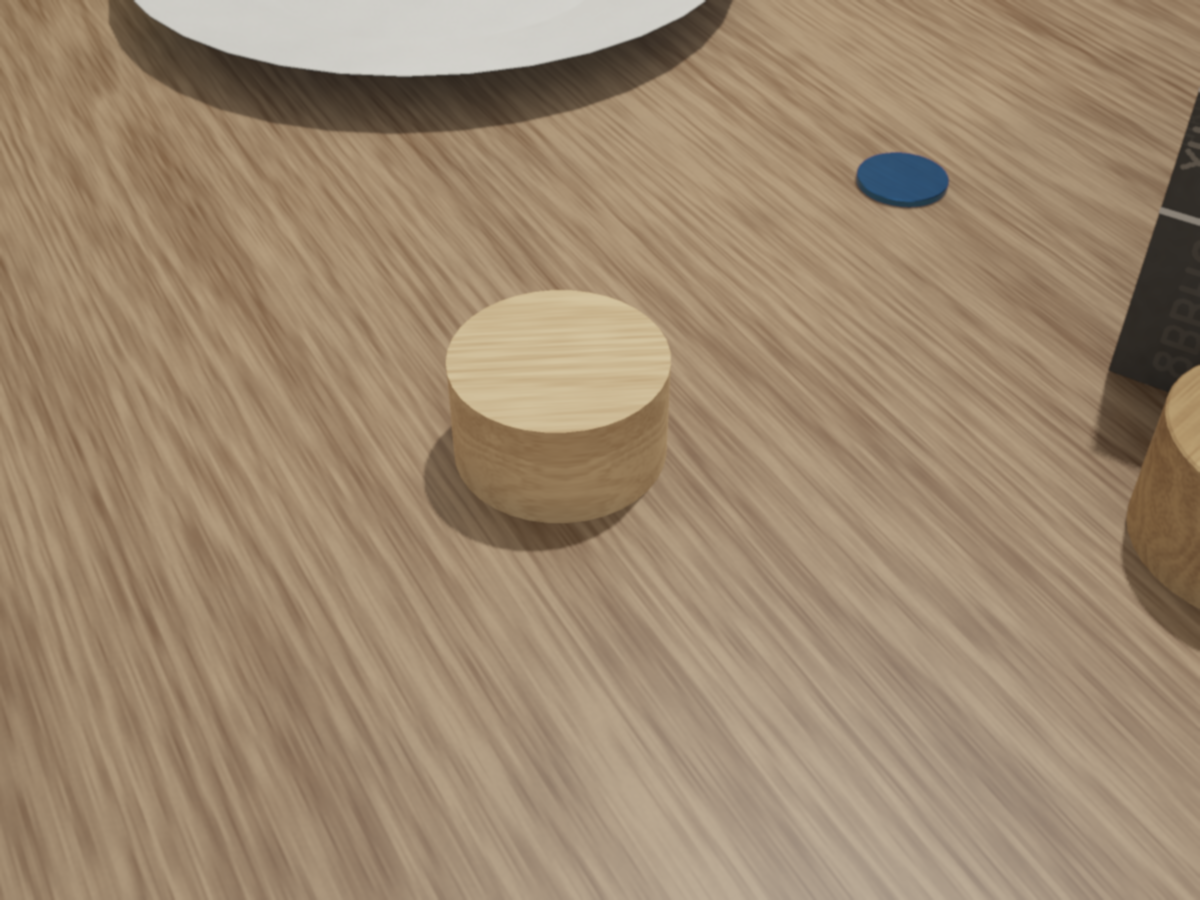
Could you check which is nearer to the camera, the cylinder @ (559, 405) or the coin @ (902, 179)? The cylinder is nearer the lens.
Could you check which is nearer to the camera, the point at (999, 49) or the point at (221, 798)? The point at (221, 798) is nearer the lens.
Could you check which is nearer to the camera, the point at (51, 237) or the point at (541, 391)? The point at (541, 391) is nearer the lens.
